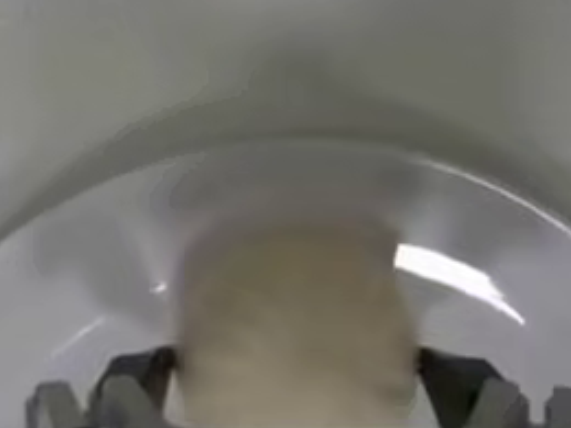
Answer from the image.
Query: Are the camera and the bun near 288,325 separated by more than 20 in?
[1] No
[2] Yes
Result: 1
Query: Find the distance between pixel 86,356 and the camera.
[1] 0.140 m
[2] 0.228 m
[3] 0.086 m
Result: 2
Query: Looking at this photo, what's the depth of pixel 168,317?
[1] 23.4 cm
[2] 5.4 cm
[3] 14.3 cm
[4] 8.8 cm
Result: 1
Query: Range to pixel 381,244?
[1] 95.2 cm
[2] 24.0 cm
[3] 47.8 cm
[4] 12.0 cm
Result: 2
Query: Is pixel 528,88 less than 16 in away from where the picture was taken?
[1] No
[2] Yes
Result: 2
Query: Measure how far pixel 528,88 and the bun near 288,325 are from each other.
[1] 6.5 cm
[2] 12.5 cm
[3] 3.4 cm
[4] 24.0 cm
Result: 2
